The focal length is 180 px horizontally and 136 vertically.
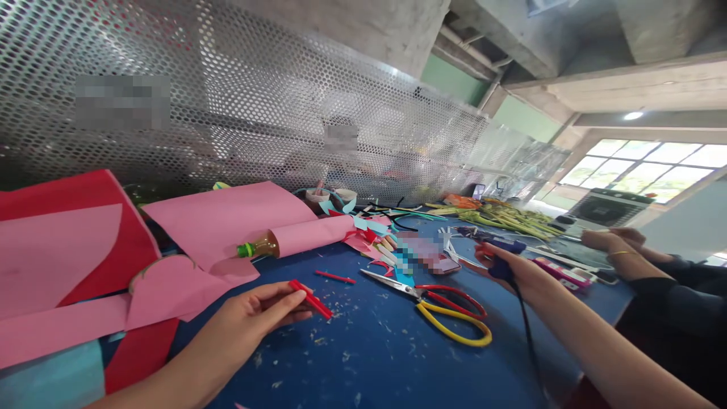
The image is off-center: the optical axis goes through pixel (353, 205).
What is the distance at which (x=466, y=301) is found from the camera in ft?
0.96

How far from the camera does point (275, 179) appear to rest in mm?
611

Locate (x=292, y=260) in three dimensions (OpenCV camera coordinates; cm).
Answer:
(-10.8, 13.1, 31.9)

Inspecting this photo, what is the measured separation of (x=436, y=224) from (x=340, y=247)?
399mm

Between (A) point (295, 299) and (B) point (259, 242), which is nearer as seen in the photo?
(A) point (295, 299)

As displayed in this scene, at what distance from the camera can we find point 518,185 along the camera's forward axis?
1.14m

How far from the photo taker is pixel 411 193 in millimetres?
791

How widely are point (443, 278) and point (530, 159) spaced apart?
3.944 ft

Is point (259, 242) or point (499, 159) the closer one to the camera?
point (259, 242)

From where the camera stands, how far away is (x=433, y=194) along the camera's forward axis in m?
0.83

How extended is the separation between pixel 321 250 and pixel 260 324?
0.20 m

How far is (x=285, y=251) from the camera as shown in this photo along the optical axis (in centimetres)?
29.1

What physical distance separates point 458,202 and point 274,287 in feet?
2.86

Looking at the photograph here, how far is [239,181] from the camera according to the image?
1.512 ft

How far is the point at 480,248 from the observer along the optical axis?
332 millimetres

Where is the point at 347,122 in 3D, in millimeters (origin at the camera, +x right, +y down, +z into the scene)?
(-40, -699, 1148)

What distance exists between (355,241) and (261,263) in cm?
19.2

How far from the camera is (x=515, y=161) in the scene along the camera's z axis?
99.6 cm

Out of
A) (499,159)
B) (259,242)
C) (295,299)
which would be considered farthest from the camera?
(499,159)

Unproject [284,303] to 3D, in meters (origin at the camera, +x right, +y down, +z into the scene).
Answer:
(-0.072, 0.136, 0.186)

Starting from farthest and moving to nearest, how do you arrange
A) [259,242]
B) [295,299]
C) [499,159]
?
1. [499,159]
2. [259,242]
3. [295,299]

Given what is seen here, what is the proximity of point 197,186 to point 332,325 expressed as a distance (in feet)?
1.59
